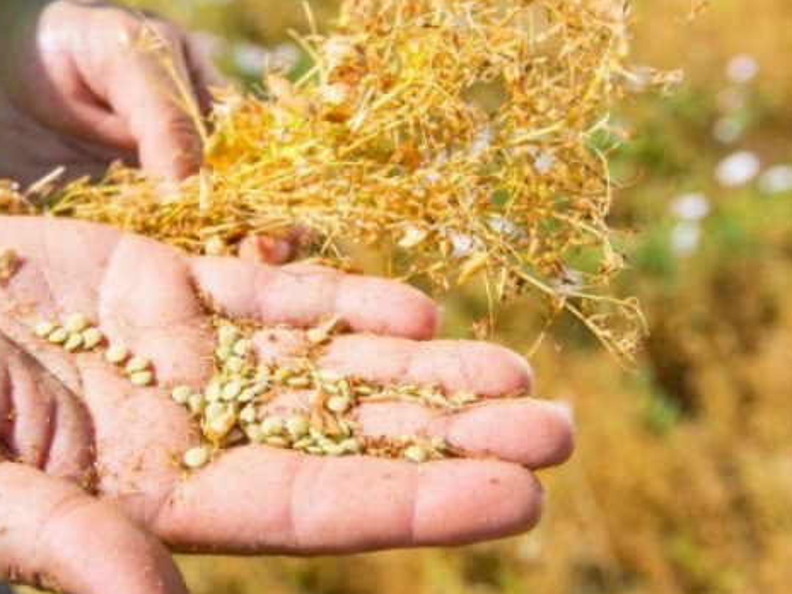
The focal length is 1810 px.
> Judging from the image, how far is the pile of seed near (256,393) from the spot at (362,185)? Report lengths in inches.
The distance is about 2.9 inches.
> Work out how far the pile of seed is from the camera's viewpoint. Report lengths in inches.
The depth is 17.0 inches.
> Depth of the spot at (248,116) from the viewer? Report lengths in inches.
It's 19.4 inches away.
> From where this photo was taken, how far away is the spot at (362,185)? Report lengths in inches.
Roughly 18.7 inches.
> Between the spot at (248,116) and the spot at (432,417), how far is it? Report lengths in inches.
It's about 4.4 inches.
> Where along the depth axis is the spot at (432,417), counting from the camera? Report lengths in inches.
16.6 inches or so.
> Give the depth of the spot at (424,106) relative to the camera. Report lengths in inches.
It's roughly 18.2 inches from the lens.
